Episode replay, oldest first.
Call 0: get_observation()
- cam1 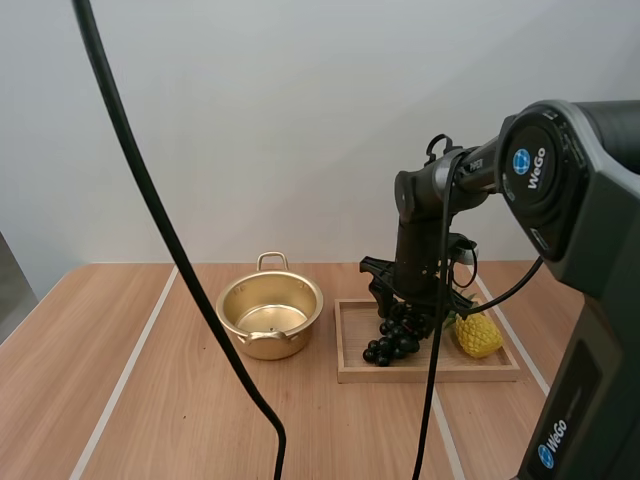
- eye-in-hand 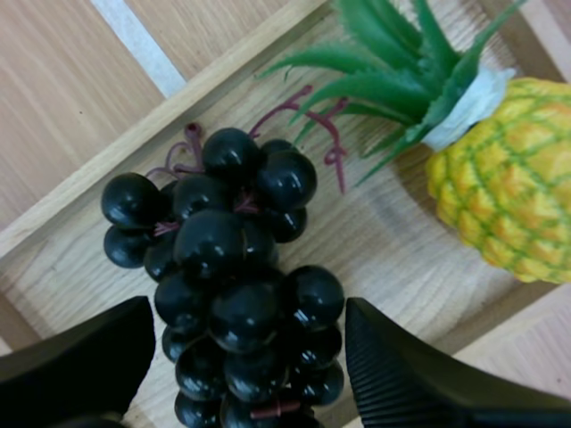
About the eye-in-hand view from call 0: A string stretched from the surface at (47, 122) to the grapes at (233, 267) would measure 5.1 inches.
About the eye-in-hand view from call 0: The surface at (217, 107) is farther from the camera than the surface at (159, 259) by 1.3 inches.
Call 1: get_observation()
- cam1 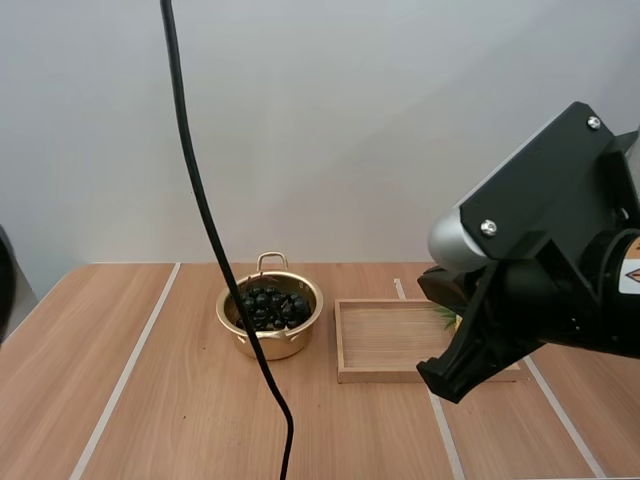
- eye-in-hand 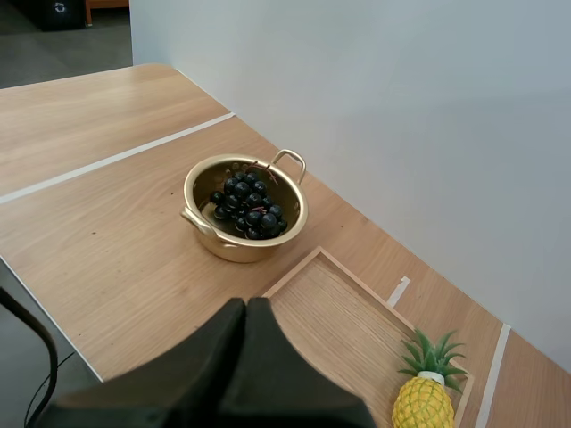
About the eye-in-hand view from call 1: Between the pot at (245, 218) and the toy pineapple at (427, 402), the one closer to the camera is the toy pineapple.
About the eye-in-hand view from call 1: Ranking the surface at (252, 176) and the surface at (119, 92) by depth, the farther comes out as the surface at (119, 92).
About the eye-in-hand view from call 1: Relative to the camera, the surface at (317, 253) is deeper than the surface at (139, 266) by 2.8 inches.
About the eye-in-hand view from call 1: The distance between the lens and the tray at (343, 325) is 17.5 inches.
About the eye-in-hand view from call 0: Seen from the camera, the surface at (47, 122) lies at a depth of 6.3 inches.
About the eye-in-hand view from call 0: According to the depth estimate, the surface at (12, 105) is 6.3 inches from the camera.
